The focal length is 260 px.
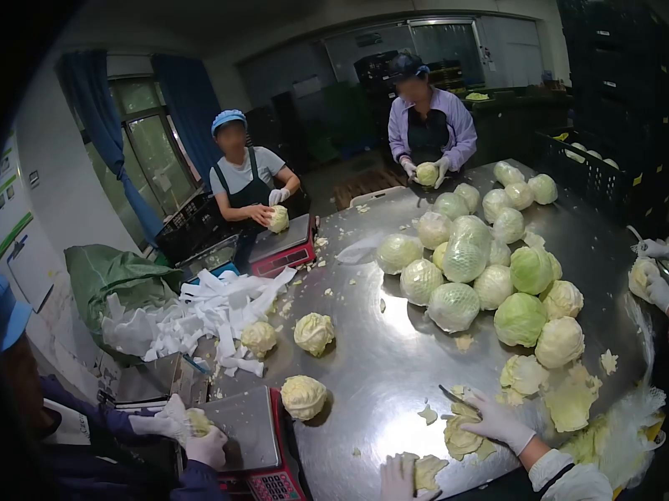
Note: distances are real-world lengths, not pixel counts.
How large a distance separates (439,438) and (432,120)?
1427mm

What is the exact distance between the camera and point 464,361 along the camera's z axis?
21.73 inches

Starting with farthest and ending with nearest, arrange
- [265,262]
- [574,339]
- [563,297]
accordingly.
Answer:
[265,262]
[563,297]
[574,339]

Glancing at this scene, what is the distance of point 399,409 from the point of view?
20.89 inches

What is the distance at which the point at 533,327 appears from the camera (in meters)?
0.429

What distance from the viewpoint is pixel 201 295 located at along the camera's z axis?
44.29 inches

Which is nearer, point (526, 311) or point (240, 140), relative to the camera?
point (526, 311)

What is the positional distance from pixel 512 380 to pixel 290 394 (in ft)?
1.764

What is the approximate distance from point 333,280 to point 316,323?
288mm

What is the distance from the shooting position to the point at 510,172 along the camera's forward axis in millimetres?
997

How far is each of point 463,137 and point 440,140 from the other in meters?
0.138

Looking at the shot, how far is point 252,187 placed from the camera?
56.70 inches

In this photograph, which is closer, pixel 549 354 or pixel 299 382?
pixel 549 354

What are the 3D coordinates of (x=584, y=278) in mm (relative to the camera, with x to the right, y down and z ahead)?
(812, 92, 541)

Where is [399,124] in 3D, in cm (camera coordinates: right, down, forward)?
(34.7, -73.5, 133.3)

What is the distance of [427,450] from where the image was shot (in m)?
0.415

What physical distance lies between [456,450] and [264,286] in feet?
2.955

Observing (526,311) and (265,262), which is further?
(265,262)

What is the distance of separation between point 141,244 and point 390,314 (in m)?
3.500

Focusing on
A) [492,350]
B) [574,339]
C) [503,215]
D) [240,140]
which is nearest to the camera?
[574,339]

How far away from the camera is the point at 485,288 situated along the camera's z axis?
0.579m

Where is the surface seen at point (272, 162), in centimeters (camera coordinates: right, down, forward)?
(-39.6, -53.1, 147.9)

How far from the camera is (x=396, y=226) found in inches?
43.82
